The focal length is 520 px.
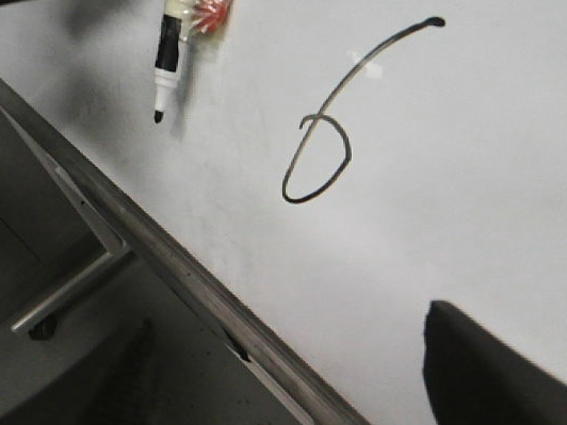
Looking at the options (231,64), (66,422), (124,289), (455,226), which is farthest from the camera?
(124,289)

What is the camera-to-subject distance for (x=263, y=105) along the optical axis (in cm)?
27.8

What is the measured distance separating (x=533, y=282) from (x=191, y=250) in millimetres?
201

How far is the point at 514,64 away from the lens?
0.635ft

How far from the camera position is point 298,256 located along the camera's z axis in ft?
0.888

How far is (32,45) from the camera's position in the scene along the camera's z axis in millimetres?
442

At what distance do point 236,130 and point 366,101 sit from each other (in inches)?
3.38

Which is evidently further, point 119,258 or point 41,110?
point 119,258

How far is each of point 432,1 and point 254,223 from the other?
143 mm

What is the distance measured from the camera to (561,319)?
191 millimetres

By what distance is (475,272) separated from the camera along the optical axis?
8.26 inches

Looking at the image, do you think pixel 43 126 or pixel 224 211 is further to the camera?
pixel 43 126

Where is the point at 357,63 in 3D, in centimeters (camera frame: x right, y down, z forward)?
(3.4, -6.8, 23.8)

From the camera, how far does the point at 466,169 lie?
20.9cm

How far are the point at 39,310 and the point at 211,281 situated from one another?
1.305 m

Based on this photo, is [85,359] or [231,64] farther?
[231,64]

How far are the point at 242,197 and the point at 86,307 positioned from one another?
1280 mm

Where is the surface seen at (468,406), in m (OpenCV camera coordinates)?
(0.032, 0.034, 0.091)

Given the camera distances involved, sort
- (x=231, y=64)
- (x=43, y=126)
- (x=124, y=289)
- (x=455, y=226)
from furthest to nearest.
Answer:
(x=124, y=289)
(x=43, y=126)
(x=231, y=64)
(x=455, y=226)

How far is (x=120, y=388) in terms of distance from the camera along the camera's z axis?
3.58 inches

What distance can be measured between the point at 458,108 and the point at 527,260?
6.5 centimetres

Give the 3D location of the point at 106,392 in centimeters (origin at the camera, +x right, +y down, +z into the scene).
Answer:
(-2.8, 2.9, 8.5)

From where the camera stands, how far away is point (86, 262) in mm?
1418
